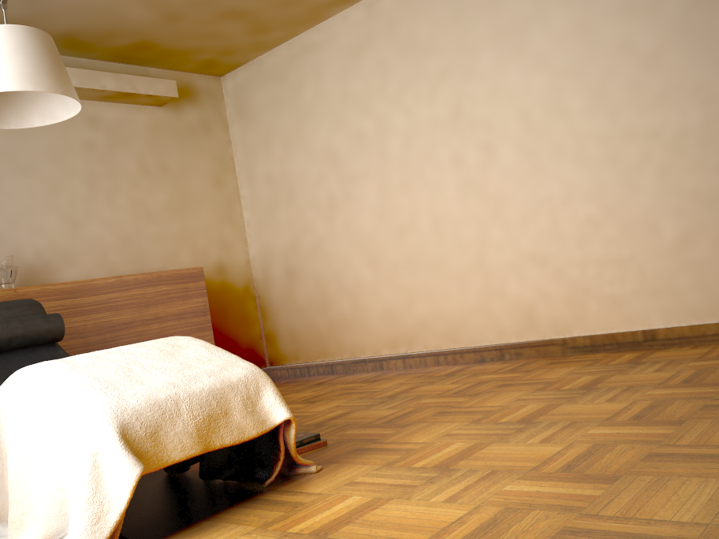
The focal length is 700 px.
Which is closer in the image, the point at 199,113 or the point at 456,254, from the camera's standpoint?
the point at 456,254

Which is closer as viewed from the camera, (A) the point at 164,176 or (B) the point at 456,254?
(B) the point at 456,254

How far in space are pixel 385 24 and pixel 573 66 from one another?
136 centimetres

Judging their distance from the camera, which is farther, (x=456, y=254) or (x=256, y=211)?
(x=256, y=211)

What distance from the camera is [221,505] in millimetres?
2163

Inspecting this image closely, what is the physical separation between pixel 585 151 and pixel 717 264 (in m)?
0.85

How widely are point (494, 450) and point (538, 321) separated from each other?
74.6 inches

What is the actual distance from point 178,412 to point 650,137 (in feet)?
8.80

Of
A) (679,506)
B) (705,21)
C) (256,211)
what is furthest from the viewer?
(256,211)

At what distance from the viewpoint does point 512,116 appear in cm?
395

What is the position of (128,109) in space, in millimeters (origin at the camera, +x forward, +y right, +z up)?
(4921, -1672, 1156)

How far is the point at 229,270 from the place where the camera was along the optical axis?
5.40 meters

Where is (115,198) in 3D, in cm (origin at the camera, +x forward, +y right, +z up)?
(475, -168, 49)

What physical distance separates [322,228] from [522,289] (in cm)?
160

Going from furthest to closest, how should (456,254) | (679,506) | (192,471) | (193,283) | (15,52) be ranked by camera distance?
(193,283), (456,254), (192,471), (15,52), (679,506)

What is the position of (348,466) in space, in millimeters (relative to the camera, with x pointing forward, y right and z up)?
(2354, -35, -637)

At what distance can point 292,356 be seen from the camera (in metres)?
5.35

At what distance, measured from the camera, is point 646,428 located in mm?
2144

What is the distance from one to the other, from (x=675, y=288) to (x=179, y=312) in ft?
9.52

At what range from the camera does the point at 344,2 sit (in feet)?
15.0

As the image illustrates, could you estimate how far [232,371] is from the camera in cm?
224

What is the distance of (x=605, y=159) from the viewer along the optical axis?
143 inches

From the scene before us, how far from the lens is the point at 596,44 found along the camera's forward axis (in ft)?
11.8
